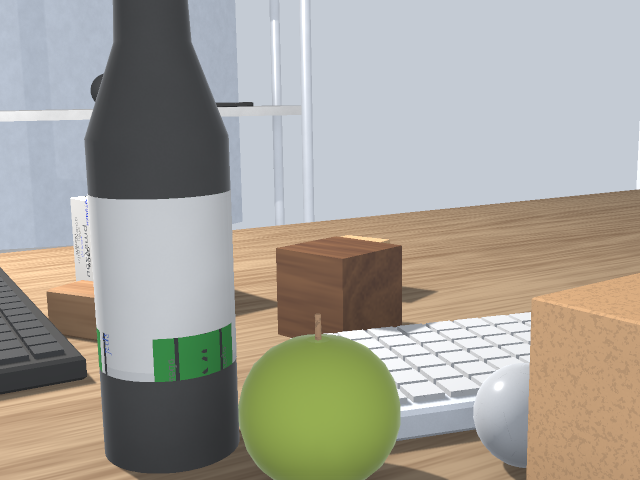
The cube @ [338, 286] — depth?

It's about 48.9cm away.

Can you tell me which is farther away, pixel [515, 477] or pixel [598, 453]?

The farther one is pixel [515, 477].

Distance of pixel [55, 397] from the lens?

42.6cm from the camera.

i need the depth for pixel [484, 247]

I'd say 82.9cm.

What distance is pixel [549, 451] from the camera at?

The depth is 29.0cm.

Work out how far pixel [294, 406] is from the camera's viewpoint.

Its depth is about 29.3cm.

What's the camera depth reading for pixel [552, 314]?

28.2cm, roughly.

